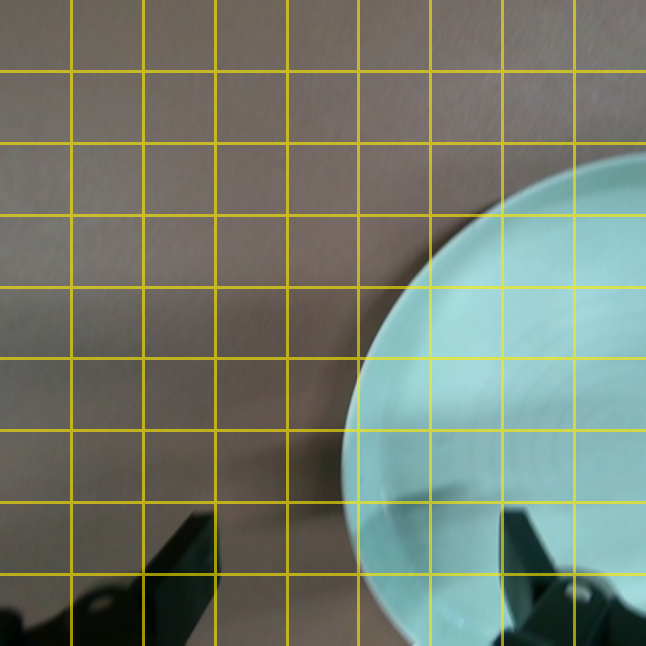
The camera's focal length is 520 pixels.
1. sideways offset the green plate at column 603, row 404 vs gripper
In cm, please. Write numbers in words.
Eight centimetres to the right
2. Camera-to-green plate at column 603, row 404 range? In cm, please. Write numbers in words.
Seventeen centimetres
